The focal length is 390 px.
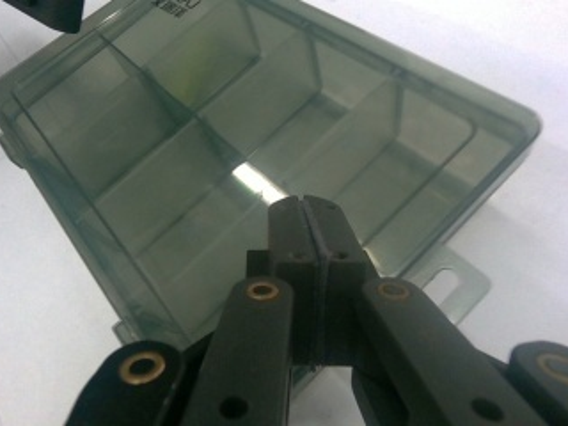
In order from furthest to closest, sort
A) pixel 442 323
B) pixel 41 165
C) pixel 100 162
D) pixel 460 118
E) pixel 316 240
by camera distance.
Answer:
pixel 100 162 → pixel 41 165 → pixel 460 118 → pixel 316 240 → pixel 442 323

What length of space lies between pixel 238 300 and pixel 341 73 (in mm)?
139

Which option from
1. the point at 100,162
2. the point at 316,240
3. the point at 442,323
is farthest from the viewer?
the point at 100,162

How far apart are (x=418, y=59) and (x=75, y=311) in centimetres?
20.8

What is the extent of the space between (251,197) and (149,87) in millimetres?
84

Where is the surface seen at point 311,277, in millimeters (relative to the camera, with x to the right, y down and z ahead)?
(5, 13, 78)

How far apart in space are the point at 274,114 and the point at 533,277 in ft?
0.425

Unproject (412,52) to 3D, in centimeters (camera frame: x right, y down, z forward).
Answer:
(6.6, -8.3, 20.1)

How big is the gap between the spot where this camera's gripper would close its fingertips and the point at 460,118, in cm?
7.5

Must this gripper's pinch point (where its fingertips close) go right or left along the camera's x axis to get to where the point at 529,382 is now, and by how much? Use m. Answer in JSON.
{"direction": "right", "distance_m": 0.031}

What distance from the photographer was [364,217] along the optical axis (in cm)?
16.5

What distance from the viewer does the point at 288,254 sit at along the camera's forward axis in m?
0.080

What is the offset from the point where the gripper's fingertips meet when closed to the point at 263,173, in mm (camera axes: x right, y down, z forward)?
(-13, -26, 73)

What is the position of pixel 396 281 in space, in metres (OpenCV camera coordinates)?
(0.022, 0.013, 0.077)

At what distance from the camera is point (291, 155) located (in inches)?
7.37

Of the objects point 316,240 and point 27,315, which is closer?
point 316,240

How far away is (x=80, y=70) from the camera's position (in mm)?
200

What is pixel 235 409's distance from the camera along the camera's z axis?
48 mm

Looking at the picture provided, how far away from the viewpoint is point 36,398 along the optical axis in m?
0.161

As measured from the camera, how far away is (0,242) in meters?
0.204

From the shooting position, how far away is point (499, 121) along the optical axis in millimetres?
126

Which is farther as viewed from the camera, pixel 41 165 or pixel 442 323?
pixel 41 165

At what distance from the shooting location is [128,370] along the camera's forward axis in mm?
55

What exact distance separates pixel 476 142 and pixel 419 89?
0.028m

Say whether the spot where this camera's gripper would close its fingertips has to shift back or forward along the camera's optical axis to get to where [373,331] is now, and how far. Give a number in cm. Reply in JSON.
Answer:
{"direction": "back", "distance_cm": 4.6}

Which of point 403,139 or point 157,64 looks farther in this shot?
point 157,64

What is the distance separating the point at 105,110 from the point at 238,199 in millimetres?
89
